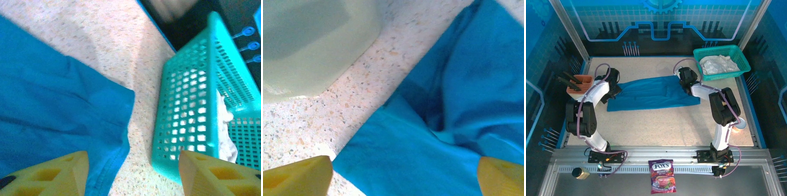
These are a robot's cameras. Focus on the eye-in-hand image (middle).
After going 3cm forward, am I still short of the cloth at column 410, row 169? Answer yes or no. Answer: yes
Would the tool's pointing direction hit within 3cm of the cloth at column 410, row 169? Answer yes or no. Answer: no
